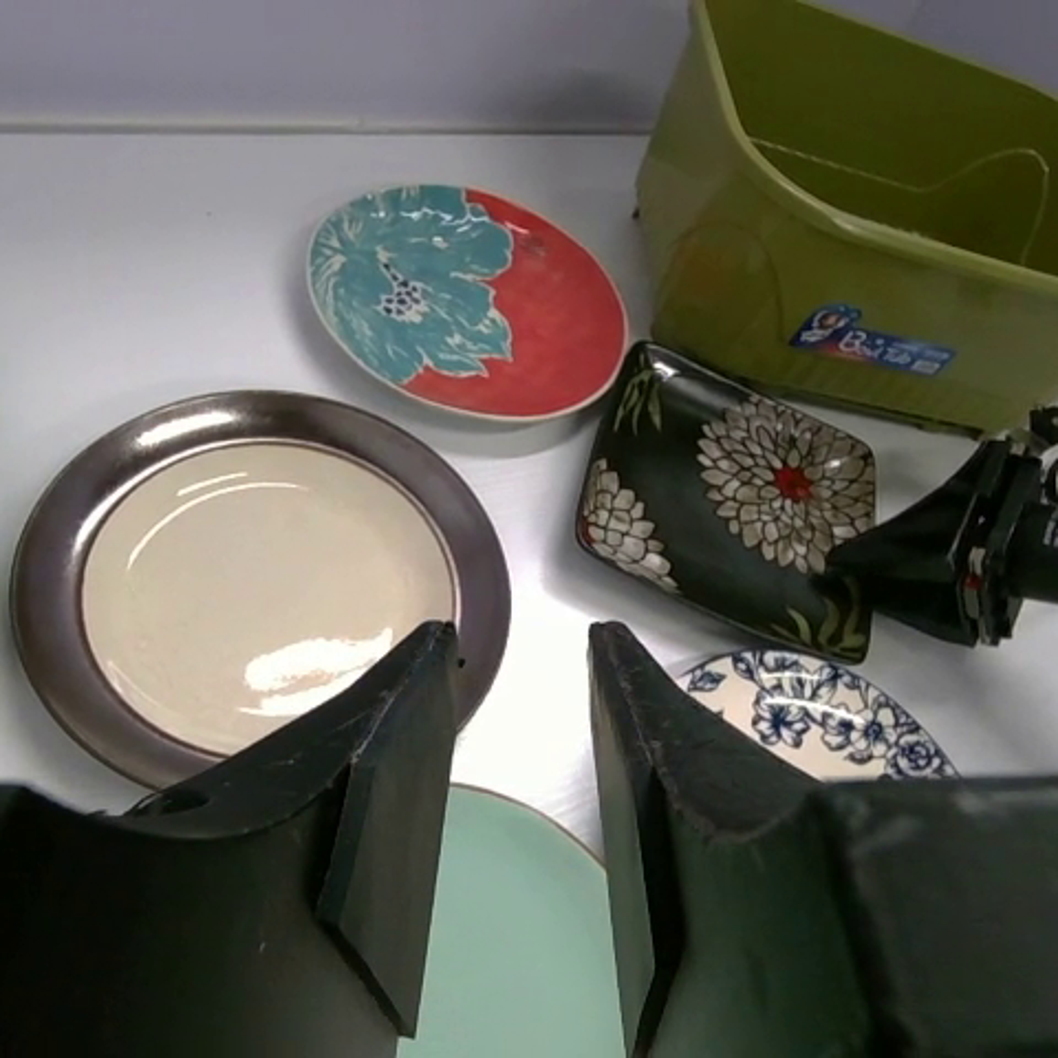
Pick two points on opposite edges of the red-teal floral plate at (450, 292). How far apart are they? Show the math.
Actual size: about 20.9 cm
Edges: (311, 248), (623, 352)
Size in pixels = sqrt((623 - 311)^2 + (352 - 248)^2) = 329 px
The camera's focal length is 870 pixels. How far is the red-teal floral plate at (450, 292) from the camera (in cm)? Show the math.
Depth = focal length * actual size / size in pixels = 870 * 20.9 / 329 = 55.3 cm
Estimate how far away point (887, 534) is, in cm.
52.0
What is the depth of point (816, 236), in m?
0.491
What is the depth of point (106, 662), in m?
0.375
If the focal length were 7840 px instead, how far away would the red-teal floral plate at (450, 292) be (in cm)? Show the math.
Depth = focal length * actual size / size in pixels = 7840 * 20.9 / 329 = 498.0 cm
